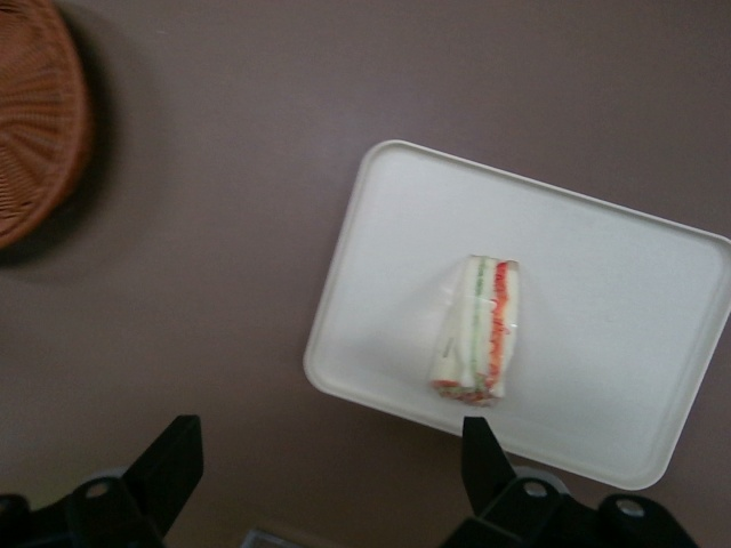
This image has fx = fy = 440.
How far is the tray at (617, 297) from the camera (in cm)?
43.3
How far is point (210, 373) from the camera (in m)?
0.478
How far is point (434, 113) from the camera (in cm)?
43.3
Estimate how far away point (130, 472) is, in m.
0.113
